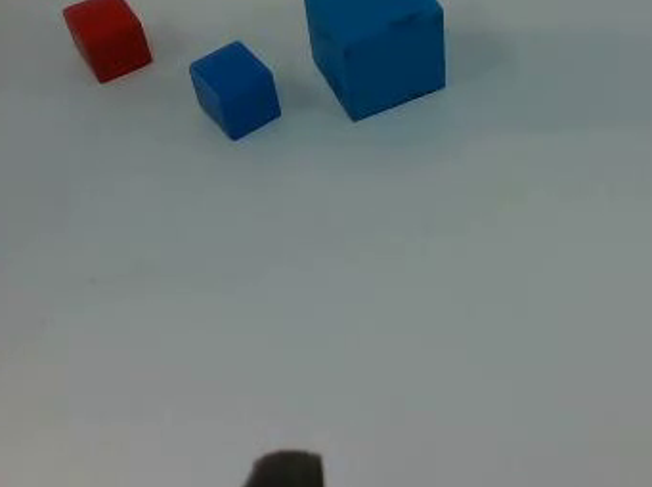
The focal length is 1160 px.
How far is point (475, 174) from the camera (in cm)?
52.0
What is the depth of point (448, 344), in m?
0.461
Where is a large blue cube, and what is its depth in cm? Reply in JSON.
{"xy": [375, 35], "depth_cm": 51.3}
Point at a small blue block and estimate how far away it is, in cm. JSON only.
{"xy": [236, 88], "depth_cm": 52.7}
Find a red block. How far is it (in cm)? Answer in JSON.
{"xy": [109, 35], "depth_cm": 55.8}
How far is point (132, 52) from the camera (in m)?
0.572
